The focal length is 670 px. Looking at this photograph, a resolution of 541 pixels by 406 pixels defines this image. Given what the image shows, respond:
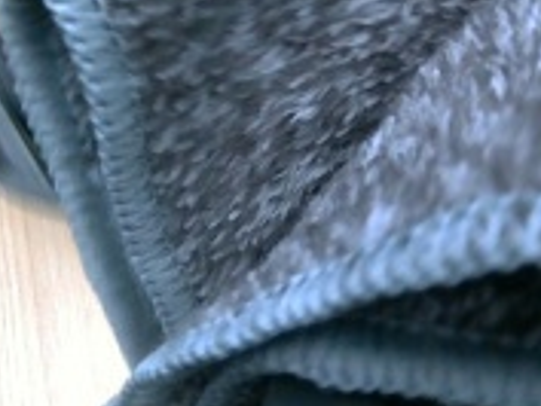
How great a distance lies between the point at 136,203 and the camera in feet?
0.28

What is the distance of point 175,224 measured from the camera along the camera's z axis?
8.6 cm

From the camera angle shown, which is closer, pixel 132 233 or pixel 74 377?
pixel 132 233

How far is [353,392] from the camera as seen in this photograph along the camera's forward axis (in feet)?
0.23

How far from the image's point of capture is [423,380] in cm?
6.6

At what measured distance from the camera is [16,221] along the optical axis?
25.0 cm

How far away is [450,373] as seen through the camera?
65 millimetres

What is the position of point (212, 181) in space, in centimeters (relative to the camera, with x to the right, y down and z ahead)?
(-0.7, -0.3, 8.5)

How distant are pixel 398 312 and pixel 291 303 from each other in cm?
1.1

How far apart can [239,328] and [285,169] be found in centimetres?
2.1

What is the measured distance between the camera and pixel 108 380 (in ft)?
0.68

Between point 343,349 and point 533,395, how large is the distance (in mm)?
20

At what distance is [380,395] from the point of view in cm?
6.8

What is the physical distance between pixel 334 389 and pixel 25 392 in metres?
0.16

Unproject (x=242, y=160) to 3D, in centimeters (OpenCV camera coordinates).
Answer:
(-0.3, -0.5, 8.5)
